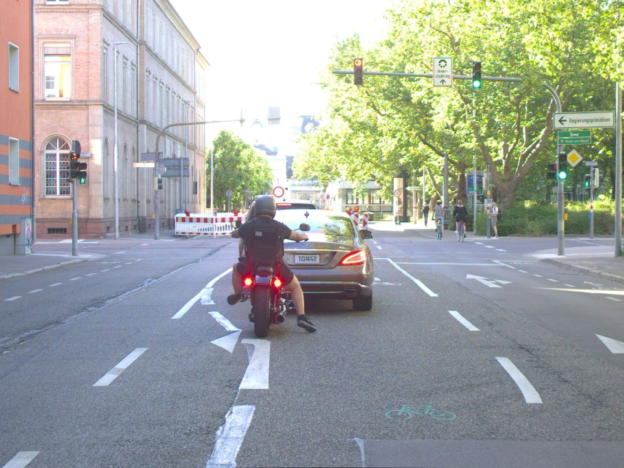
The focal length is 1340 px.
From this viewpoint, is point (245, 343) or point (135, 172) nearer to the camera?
point (245, 343)

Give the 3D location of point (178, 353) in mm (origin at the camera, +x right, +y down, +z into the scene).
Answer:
(-1383, 1221, 13790)

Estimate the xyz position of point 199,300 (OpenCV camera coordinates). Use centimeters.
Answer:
(-177, 105, 2110)

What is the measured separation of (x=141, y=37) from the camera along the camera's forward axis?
6752 centimetres

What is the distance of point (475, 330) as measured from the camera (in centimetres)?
1644

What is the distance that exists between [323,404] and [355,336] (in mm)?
5272

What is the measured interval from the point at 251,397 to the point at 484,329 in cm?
647

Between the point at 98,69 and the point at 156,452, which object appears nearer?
the point at 156,452

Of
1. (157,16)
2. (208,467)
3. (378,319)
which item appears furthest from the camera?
(157,16)

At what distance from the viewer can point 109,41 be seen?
58704 millimetres

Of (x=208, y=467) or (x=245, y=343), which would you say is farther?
(x=245, y=343)

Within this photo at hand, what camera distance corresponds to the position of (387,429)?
9121mm

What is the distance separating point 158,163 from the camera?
62.5m

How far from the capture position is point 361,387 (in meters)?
11.3

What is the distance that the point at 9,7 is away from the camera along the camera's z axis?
37234 millimetres

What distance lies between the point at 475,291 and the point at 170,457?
16.3 metres

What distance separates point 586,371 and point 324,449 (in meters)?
4.94

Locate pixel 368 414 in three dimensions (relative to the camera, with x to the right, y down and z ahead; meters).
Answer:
(0.42, 1.31, 9.80)

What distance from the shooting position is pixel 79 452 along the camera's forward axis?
27.2 feet

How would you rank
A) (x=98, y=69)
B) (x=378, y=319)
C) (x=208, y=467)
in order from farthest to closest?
(x=98, y=69)
(x=378, y=319)
(x=208, y=467)

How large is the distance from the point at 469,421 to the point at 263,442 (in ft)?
5.69

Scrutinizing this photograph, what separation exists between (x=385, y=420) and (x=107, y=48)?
167 ft

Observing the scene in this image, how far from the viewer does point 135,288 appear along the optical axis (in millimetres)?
24857
